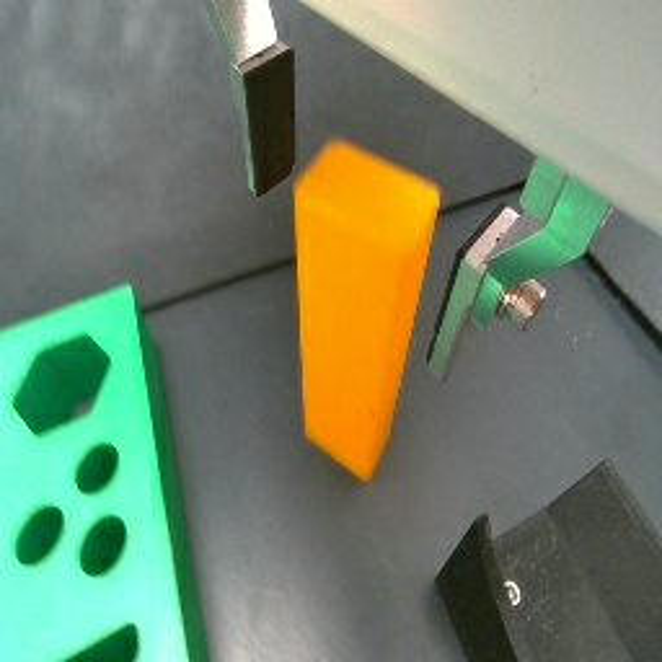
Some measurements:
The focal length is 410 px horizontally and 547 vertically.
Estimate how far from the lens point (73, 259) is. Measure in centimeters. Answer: About 29.8 cm from the camera.
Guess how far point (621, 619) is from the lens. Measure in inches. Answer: Close to 8.3 in.
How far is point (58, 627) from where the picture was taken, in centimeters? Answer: 17.4 cm, roughly.
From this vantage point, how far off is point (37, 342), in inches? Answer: 9.6 in.
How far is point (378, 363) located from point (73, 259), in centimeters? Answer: My estimate is 24.6 cm.
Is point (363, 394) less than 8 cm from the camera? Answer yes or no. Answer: No
